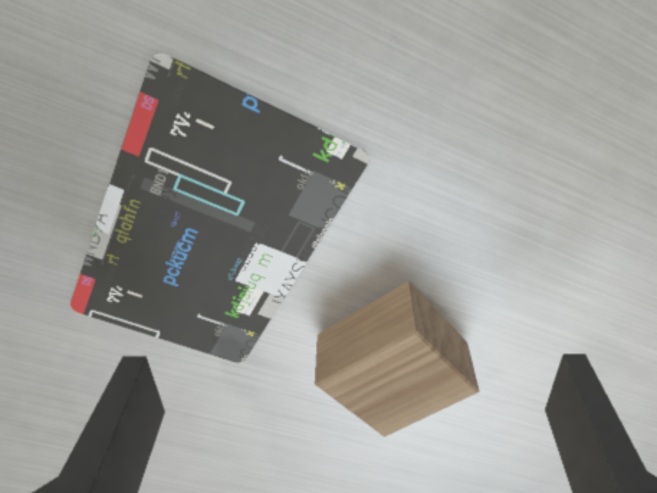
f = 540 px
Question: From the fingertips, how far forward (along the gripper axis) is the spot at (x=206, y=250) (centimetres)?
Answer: 2.3

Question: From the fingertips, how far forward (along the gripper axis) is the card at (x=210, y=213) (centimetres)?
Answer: 2.3

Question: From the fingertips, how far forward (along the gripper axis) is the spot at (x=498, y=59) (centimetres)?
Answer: 2.6

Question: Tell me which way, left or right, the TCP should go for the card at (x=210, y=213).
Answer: left

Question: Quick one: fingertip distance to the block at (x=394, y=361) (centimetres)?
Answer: 1.2

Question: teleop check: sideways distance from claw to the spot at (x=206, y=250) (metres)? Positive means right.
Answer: -0.040

